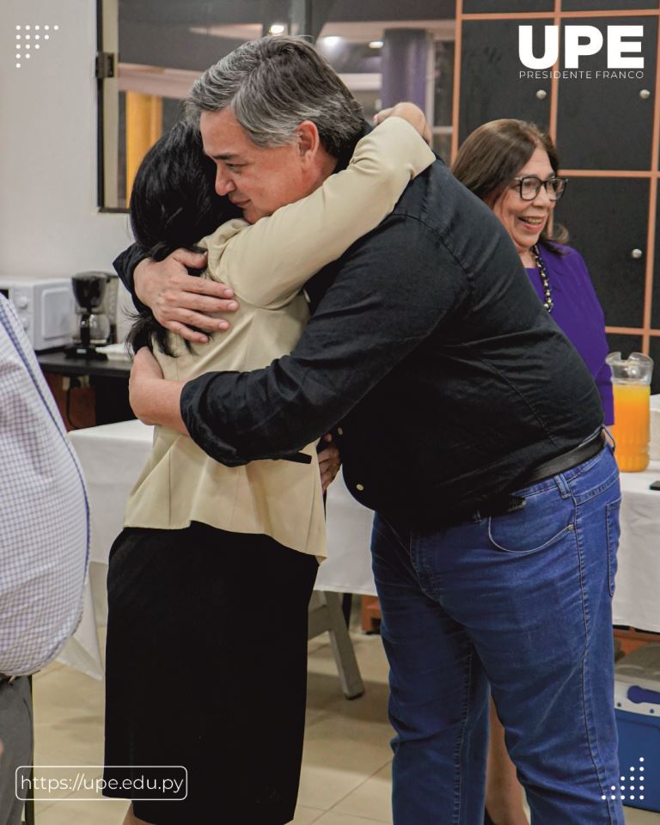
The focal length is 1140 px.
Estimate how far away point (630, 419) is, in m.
2.514
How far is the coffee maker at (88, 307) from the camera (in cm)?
413.7
